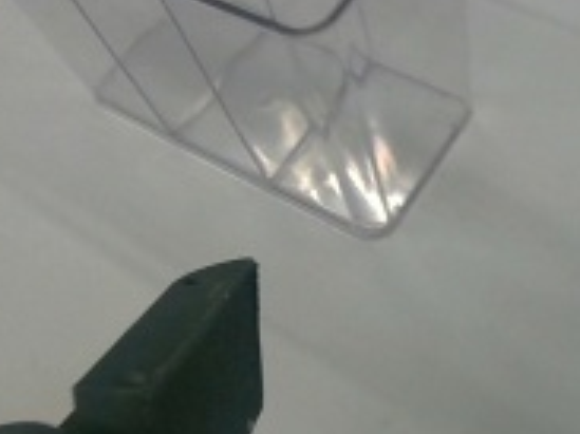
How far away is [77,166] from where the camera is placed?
0.833 feet

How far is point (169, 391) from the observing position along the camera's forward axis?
72mm

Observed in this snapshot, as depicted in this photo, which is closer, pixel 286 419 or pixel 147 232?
pixel 286 419

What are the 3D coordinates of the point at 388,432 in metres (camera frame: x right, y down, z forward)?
(0.026, 0.057, 0.179)

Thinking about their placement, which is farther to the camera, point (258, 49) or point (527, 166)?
point (527, 166)

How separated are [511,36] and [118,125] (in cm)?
14.0

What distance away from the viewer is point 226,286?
92 millimetres

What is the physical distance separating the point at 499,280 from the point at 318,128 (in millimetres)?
68

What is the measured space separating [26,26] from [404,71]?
18.5cm

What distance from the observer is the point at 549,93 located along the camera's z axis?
21.6 centimetres

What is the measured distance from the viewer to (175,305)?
0.290 ft

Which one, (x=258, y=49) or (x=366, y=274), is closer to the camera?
(x=258, y=49)

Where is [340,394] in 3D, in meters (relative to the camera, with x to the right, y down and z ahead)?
(0.014, 0.049, 0.188)

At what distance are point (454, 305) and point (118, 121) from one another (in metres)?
0.139

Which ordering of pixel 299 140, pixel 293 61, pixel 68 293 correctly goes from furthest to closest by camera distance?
pixel 68 293 → pixel 299 140 → pixel 293 61

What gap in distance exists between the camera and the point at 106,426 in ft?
0.226

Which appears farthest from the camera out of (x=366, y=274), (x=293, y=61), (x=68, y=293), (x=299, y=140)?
(x=68, y=293)

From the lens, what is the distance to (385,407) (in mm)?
182

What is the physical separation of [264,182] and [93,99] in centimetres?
8.1

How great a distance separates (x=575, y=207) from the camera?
0.195m

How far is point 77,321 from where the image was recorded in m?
0.223

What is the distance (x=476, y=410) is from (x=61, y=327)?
12.8cm

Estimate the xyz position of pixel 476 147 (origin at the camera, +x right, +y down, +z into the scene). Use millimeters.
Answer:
(60, -22, 215)
